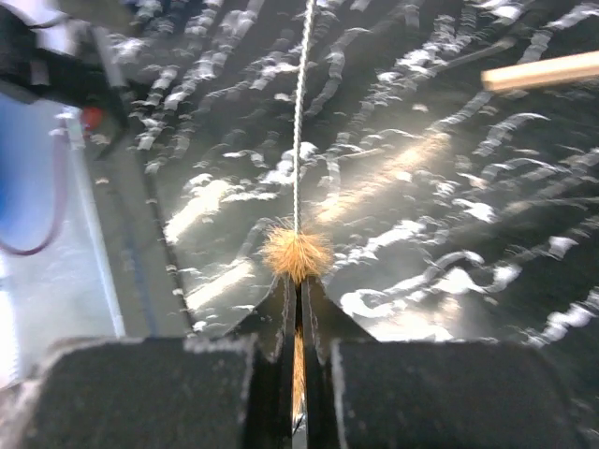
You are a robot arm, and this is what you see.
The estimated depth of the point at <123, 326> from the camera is 44.4 centimetres.
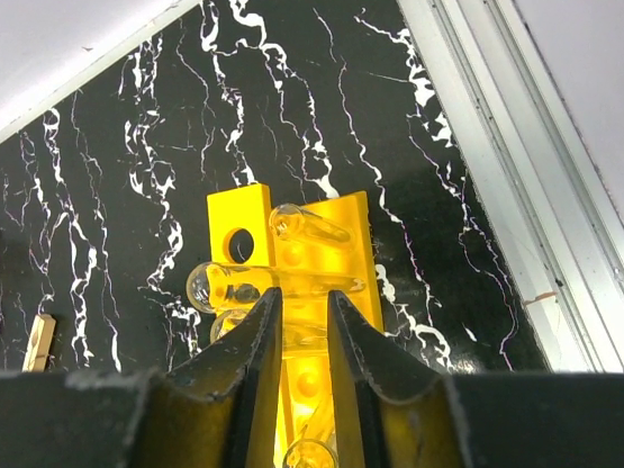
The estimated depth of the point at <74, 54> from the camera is 46.9 centimetres.
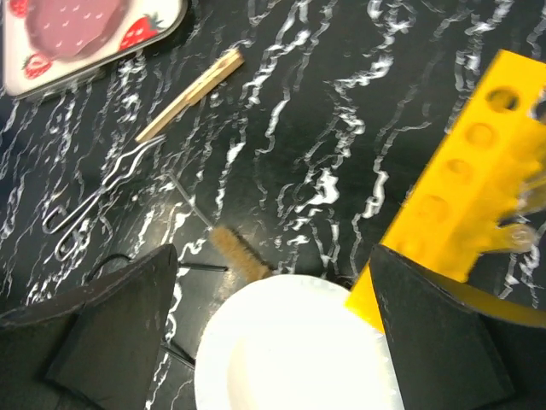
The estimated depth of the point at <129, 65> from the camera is 49.1 centimetres.
